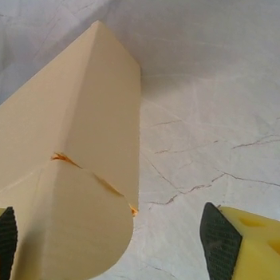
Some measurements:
How far away along the pointing direction is the yellow-orange thin-card paper box at (84, 112) from the gripper fingertips? Measure in mm. No need to be exact.
Answer:
Roughly 42 mm.
Based on the wrist camera, what up or down move of the end effector aligns it with the yellow-orange thin-card paper box at (84, 112)? Measure in mm. No need to be exact.
Answer:
Nudge it 15 mm up.
What's the lateral misalignment of the yellow-orange thin-card paper box at (84, 112) relative to the jaws? Measure in mm. No need to be exact.
Answer:
Just about 10 mm left.
